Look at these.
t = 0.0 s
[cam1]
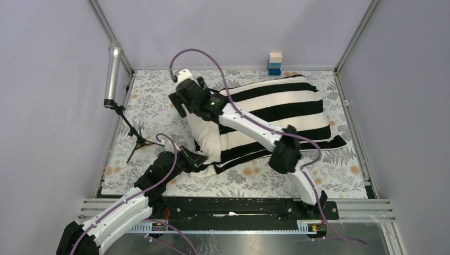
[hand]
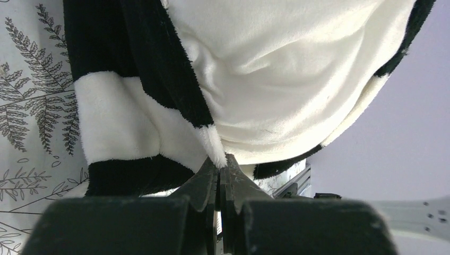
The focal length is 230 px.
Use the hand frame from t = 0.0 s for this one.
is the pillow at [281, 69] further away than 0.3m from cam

no

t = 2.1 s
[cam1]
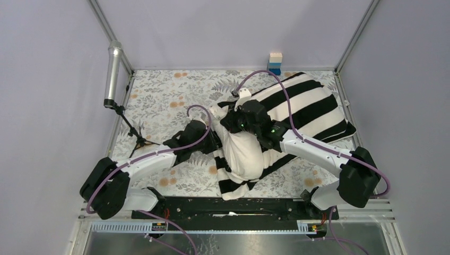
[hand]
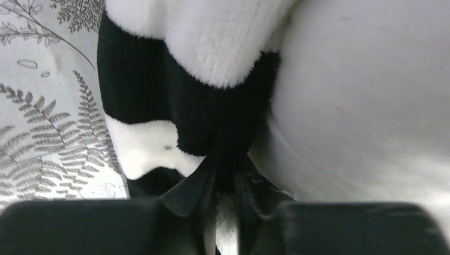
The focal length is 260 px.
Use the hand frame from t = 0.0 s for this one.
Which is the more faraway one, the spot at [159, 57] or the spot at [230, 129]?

the spot at [230, 129]

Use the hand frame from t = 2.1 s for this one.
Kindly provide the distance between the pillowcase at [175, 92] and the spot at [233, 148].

0.033m

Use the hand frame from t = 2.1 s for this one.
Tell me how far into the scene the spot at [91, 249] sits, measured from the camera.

0.030m

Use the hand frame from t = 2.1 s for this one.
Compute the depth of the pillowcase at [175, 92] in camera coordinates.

0.102m

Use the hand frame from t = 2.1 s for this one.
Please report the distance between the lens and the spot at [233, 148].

0.110m

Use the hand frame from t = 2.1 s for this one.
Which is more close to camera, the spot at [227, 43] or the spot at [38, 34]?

the spot at [227, 43]

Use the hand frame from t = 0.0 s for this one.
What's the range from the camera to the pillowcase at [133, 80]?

0.144m

